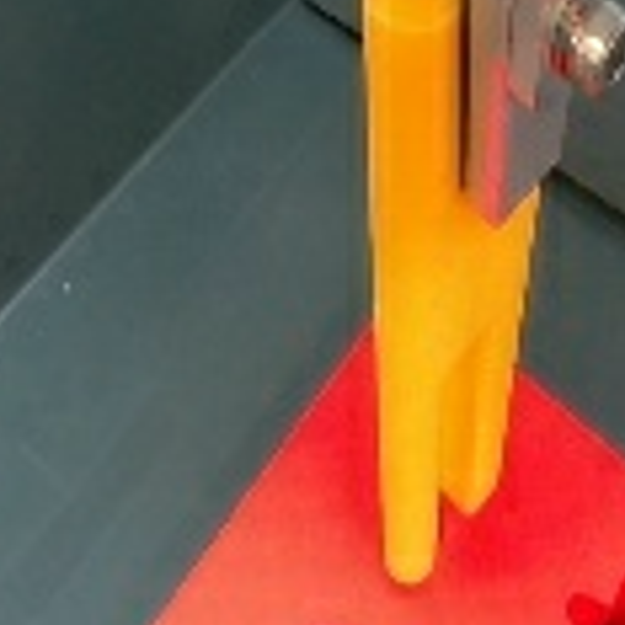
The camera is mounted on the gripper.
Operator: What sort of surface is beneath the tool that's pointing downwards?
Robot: It's a flat, bright red surface with dark grey areas on either side.
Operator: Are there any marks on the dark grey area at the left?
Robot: Yes, there's a tiny pale speck on it, and it's otherwise mostly plain.
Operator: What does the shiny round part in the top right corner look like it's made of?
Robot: It looks like it's made of shiny metal.
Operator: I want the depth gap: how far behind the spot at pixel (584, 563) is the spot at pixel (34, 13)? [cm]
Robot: 9.8 cm
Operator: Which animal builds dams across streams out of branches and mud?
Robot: Beavers build dams out of branches and mud.
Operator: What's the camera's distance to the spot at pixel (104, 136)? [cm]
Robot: 38.9 cm
